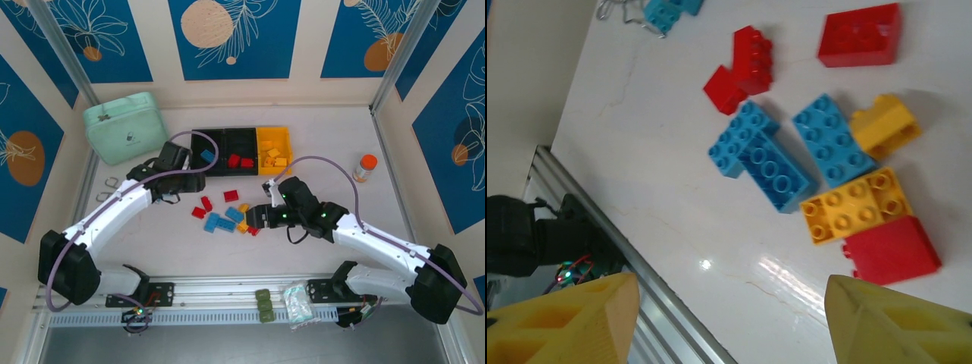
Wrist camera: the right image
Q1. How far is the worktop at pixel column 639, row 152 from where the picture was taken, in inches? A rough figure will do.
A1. 15 inches

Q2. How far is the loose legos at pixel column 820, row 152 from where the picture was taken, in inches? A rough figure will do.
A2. 8 inches

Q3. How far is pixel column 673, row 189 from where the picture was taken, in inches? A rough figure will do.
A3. 13 inches

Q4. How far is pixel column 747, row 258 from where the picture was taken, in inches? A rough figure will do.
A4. 10 inches

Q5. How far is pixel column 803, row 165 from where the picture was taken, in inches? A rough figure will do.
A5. 9 inches

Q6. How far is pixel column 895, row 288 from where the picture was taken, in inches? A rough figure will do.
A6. 7 inches

